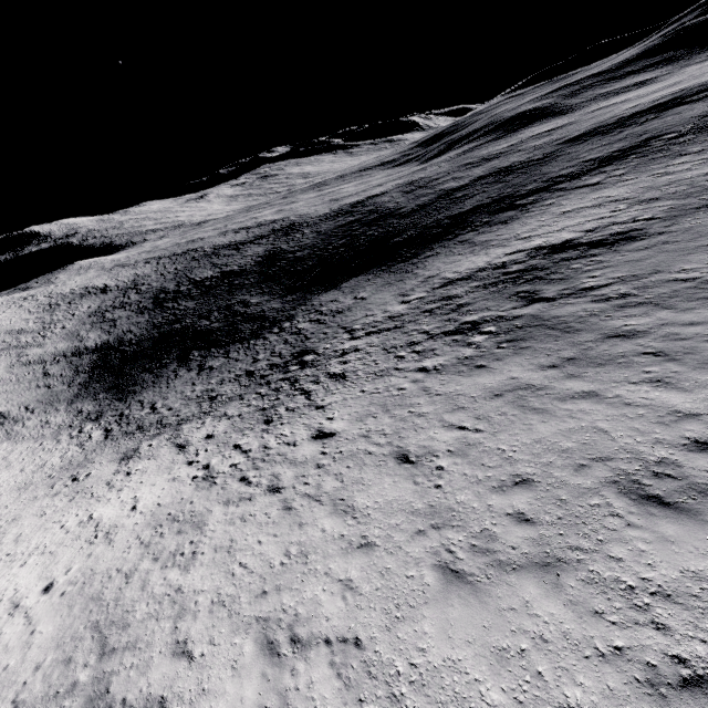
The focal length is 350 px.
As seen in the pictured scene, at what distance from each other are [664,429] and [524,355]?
5.80 metres

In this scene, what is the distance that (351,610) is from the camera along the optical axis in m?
7.41

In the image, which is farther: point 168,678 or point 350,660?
point 168,678

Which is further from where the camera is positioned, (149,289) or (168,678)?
(149,289)

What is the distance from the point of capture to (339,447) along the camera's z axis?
45.0 ft

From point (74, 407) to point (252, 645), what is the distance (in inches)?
1865

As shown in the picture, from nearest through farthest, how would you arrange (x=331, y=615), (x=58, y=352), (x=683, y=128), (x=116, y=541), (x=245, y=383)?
(x=331, y=615) → (x=116, y=541) → (x=245, y=383) → (x=683, y=128) → (x=58, y=352)

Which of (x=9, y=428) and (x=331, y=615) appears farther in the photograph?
(x=9, y=428)

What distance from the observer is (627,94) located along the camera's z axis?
65.5 meters

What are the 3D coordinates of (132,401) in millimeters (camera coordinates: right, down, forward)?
(-24221, 5134, 38656)

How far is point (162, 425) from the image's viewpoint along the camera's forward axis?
2869cm

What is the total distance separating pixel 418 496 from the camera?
9625 millimetres

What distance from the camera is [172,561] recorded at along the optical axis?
451 inches

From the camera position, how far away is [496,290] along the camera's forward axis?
21188 millimetres

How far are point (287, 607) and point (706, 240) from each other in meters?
21.5

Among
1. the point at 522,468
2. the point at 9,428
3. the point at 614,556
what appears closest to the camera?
the point at 614,556

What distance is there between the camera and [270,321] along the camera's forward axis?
1658 inches

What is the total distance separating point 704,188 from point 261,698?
3034cm

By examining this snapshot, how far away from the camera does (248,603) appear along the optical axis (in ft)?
28.3

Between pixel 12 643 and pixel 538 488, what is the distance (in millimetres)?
15553

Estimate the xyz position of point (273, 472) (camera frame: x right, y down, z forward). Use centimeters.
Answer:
(-321, 475, 1415)

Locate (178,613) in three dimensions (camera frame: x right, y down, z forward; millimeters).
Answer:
(-4551, 6733, 9188)

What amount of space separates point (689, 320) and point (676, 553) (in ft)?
29.4
